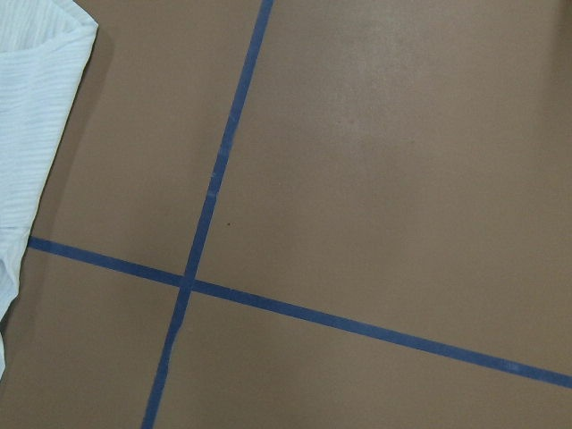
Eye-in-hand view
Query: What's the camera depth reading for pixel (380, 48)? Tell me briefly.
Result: 0.367m from the camera.
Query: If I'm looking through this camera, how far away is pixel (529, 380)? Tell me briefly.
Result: It's 0.343m away.
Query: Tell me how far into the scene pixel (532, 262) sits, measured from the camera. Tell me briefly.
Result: Maybe 0.351m.
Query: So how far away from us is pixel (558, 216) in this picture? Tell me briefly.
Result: Looks like 0.355m.
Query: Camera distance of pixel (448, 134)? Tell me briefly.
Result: It's roughly 0.361m from the lens.
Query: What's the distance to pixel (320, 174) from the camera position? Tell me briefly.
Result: Looks like 0.358m.
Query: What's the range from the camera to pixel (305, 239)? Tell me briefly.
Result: Somewhere near 0.353m.
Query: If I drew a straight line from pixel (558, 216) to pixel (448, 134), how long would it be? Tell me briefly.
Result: Approximately 0.117m.
